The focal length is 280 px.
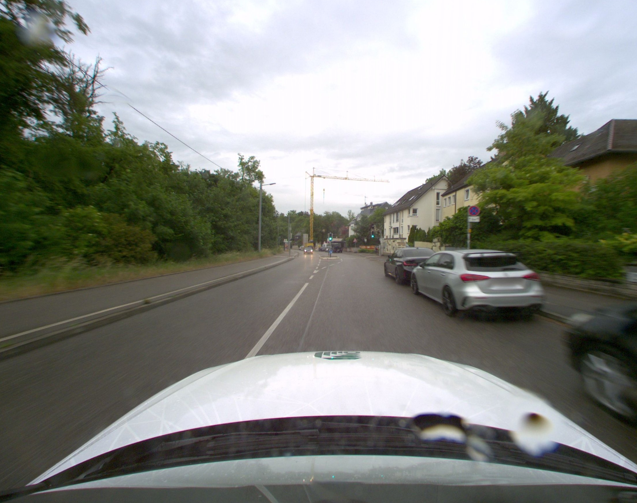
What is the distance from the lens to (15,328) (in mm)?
5122

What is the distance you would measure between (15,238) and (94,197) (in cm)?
838

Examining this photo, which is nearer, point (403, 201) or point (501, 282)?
point (501, 282)

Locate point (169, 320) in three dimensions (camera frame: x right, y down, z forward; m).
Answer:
(-3.05, 1.41, 6.04)

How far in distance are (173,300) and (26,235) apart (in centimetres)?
548

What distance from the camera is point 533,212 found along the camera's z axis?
1224 cm

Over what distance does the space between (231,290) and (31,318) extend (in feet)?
15.7

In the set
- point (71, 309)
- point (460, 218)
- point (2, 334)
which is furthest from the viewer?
point (460, 218)

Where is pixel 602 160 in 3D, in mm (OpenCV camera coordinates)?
(20295, -6369, 18753)

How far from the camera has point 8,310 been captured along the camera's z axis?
247 inches

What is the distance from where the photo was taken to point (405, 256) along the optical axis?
34.1 feet

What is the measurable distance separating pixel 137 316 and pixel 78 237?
9.09m

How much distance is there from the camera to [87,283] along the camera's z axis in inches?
372

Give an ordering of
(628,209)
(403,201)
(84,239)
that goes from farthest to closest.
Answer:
(403,201), (84,239), (628,209)

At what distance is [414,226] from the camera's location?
163 feet

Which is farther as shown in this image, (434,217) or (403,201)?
(403,201)

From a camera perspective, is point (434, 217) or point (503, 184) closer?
point (503, 184)

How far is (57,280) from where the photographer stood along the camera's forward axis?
28.7 feet

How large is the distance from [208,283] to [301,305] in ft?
17.8

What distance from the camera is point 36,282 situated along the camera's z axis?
826 cm

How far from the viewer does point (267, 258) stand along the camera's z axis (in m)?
30.0

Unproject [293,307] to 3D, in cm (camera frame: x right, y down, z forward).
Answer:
(-60, 137, 704)

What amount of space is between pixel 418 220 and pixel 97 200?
41272 millimetres
